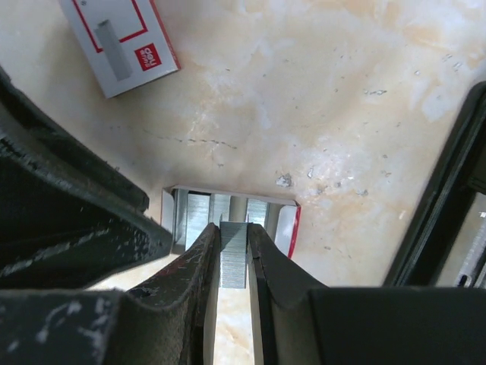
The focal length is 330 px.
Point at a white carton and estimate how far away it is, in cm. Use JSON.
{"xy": [120, 33], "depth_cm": 14.9}
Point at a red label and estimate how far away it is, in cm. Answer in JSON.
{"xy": [146, 52], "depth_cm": 15.2}
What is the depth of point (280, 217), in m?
0.18
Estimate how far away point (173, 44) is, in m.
0.16
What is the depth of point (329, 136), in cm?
17.2
